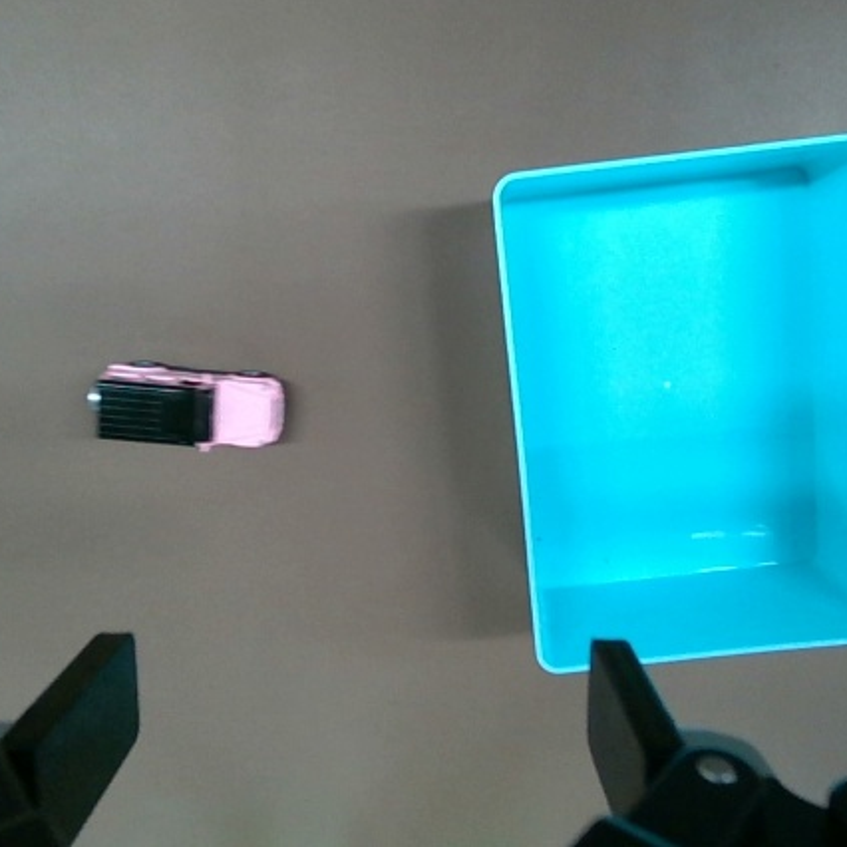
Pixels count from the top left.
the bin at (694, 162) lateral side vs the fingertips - right
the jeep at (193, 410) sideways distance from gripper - 14.7 centimetres left
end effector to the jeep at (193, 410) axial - 38.6 centimetres
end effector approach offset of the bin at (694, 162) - 29.7 centimetres
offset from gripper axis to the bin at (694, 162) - 17.2 centimetres right; 14.8 centimetres up
